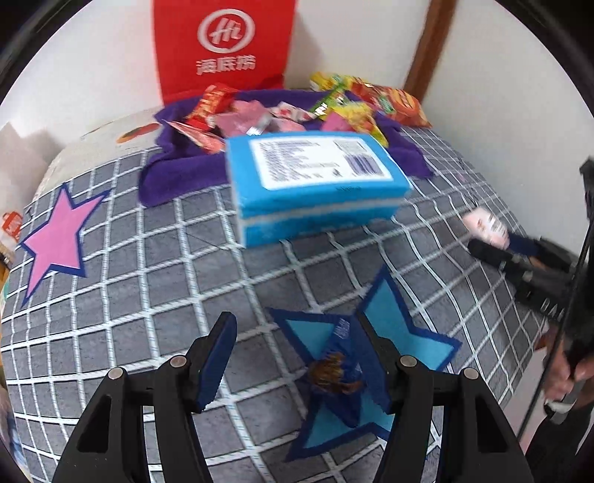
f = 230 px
please estimate depth for the small dark-blue snack packet near (338, 368)
No need to be exact.
Answer: 13 centimeters.
Can you tell me which is farther away, the blue tissue pack near (316, 186) or the purple towel near (167, 178)?
Answer: The purple towel.
Distance of the grey checked cover near (149, 279) from the lens? No need to be exact.
Answer: 16 centimeters.
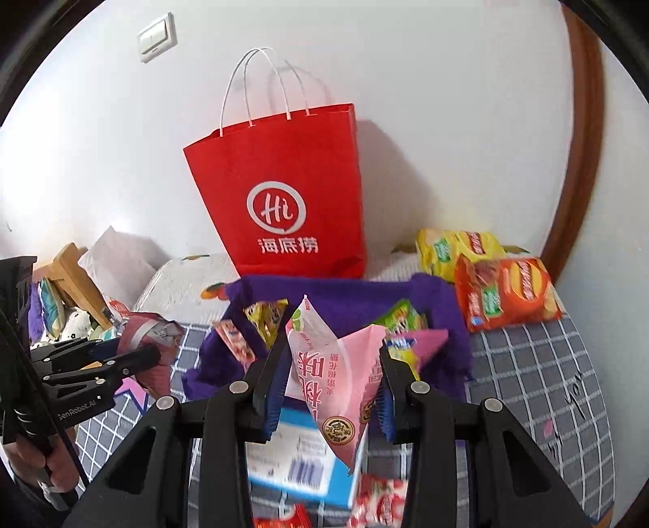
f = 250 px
please estimate depth for point (198, 112)
No need to be exact.
Answer: 33 centimeters.
Can you tell me which is farther away, the pink packet near (339, 378) or point (496, 133)?
Answer: Point (496, 133).
Distance of point (234, 112) from the lens? No need to be exact.
Answer: 33 centimeters.
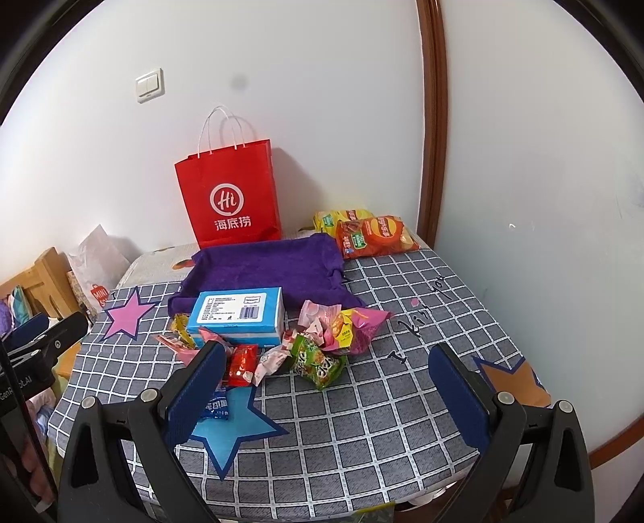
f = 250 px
please estimate depth for the table near (395, 406)
No need to be exact.
Answer: 29 centimeters.
Can you tell me which is farther away, the blue star near (238, 427) or the blue box near (238, 316)?
Answer: The blue box.
Distance of the red bag near (230, 201) from the lens? No need to be exact.
Answer: 54 centimeters.
